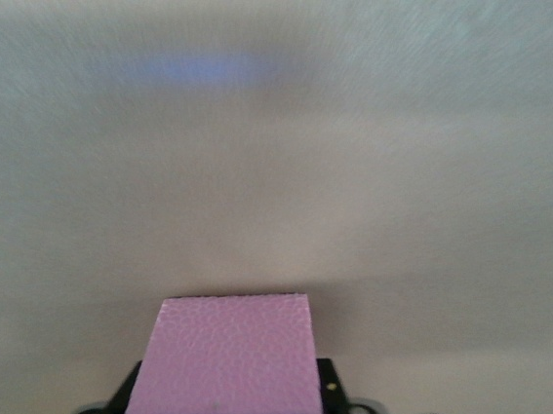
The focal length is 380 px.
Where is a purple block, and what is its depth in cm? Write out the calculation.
Position in the image: (224, 395)
Opposite edges: (136, 384), (318, 379)
Size in the image = sqrt((318 - 136)^2 + (384 - 379)^2) = 182 px
True size: about 5.8 cm
Depth = focal length * true size / size in the image = 380 * 5.8 / 182 = 12.1 cm
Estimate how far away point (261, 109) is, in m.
0.127
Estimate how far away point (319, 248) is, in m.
0.150
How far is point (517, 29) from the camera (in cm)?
11.6
